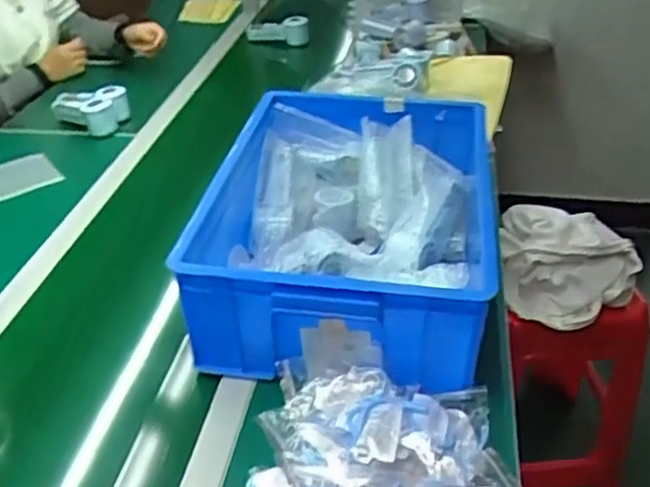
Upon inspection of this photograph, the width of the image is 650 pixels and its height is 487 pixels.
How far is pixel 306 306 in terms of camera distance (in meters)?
0.69

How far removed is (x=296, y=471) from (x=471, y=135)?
2.075 feet

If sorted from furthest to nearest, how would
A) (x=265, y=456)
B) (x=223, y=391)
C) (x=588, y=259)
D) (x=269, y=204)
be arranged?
1. (x=588, y=259)
2. (x=269, y=204)
3. (x=223, y=391)
4. (x=265, y=456)

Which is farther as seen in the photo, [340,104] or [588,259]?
[588,259]

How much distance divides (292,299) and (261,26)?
1164 mm

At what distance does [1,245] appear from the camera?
61.95 inches

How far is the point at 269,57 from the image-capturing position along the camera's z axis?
1694mm

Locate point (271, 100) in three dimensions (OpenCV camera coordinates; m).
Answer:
(-0.079, -0.212, 0.988)

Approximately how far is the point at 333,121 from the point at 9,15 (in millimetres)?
865

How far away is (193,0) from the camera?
84.24 inches

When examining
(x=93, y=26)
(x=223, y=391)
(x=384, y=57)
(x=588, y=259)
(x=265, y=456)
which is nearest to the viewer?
(x=265, y=456)

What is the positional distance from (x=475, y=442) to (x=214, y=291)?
316mm

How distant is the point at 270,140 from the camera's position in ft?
3.12

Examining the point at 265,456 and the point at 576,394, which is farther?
the point at 576,394

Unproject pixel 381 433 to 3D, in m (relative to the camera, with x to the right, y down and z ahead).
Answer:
(0.057, 0.191, 0.667)

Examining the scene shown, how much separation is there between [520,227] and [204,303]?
668 mm

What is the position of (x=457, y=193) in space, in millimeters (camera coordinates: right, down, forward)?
(183, -70, 915)

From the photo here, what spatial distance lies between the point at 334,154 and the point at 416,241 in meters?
0.23

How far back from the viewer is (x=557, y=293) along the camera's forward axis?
44.24 inches

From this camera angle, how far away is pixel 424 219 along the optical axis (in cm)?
87.9

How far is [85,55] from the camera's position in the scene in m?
1.54

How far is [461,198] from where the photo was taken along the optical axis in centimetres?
91.6
